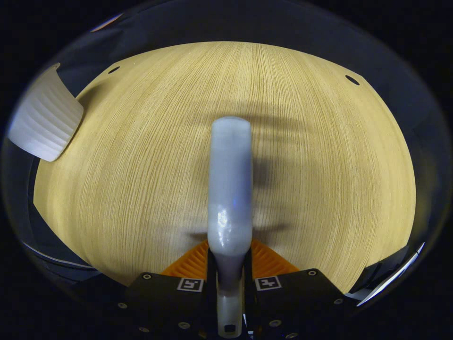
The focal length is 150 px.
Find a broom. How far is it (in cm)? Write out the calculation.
Pixel: (230, 188)
Opposite edges: (207, 227), (252, 228)
Size in pixels = sqrt((252 - 207)^2 + (228 - 227)^2) = 45 px
Real size ≈ 3.4 cm
Distance from the camera = focal length * real size / size in pixels = 150 * 3.4 / 45 = 11.3 cm
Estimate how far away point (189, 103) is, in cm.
19.4
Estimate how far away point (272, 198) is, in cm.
15.1
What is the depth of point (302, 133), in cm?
17.6
